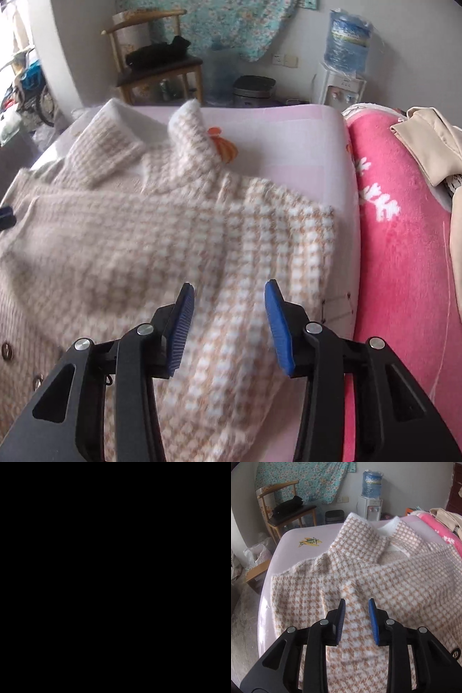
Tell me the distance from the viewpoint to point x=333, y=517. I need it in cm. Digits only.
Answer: 109.1
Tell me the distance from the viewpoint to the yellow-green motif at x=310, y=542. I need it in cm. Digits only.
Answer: 29.2
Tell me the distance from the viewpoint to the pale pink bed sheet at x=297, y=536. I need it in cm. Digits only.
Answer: 31.2
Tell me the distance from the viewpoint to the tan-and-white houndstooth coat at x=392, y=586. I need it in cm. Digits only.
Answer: 15.2
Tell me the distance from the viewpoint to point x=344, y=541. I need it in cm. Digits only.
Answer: 22.2
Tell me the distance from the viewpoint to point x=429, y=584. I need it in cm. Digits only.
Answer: 14.2
